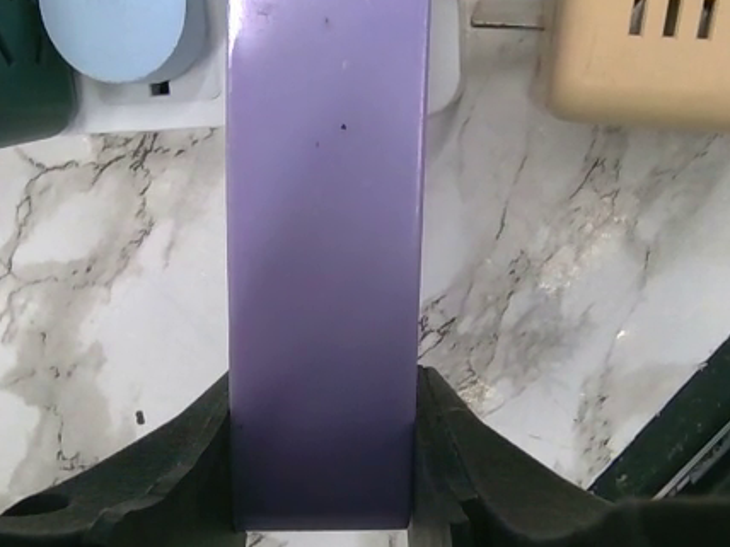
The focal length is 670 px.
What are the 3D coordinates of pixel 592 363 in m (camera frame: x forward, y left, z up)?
(0.208, -0.071, -0.028)

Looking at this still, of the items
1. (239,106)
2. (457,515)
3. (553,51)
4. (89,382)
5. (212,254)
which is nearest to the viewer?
(457,515)

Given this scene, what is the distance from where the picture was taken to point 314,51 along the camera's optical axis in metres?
0.107

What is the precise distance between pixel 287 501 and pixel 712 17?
12.1 cm

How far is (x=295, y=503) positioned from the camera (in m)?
0.115

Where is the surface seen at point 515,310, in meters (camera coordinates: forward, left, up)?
(0.208, -0.047, -0.012)

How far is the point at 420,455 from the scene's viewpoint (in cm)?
10.4

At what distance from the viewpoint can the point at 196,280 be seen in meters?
0.223

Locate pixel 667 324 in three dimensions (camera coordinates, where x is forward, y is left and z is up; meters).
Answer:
(0.201, -0.092, -0.016)

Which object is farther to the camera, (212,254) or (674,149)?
(212,254)

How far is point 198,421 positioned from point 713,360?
168 millimetres

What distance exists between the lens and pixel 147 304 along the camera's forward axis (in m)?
0.228

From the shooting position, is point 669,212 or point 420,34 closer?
point 420,34

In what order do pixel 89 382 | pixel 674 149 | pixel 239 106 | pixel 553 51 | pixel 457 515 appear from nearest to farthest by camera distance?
pixel 457 515
pixel 239 106
pixel 553 51
pixel 674 149
pixel 89 382

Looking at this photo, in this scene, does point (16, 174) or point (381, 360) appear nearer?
point (381, 360)

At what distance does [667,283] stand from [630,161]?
0.127 feet

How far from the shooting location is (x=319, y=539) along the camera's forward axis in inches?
9.54

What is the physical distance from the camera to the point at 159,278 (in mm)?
225

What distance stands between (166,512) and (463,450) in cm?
4.1

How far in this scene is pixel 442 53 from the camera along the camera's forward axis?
0.534ft

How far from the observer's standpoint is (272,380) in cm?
11.3

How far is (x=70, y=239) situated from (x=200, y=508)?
164mm

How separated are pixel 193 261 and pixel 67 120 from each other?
63 mm
